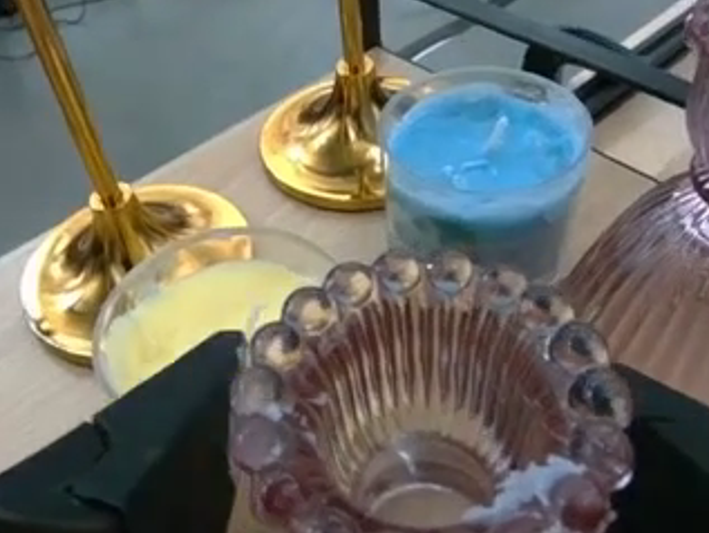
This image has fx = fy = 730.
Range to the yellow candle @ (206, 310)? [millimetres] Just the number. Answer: 154
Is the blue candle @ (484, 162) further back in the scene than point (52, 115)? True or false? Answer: False
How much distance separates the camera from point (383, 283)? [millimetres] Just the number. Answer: 82
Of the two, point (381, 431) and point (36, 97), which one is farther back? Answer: point (36, 97)
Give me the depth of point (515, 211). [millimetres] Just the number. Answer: 168
